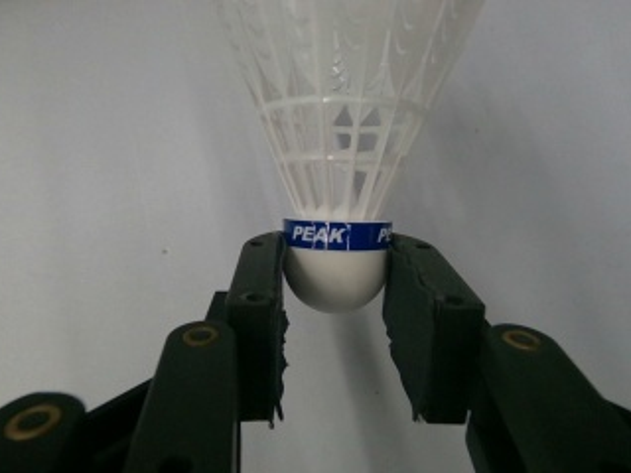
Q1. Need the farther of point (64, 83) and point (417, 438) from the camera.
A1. Point (64, 83)

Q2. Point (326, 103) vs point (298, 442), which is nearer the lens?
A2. Point (326, 103)

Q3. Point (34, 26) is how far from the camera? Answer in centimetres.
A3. About 17.4 centimetres

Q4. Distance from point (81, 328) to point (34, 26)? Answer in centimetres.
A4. About 13.0 centimetres

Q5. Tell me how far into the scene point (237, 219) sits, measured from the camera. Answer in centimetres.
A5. About 15.5 centimetres

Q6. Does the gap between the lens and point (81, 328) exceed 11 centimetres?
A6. Yes

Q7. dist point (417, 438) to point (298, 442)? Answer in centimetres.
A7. About 3.8 centimetres

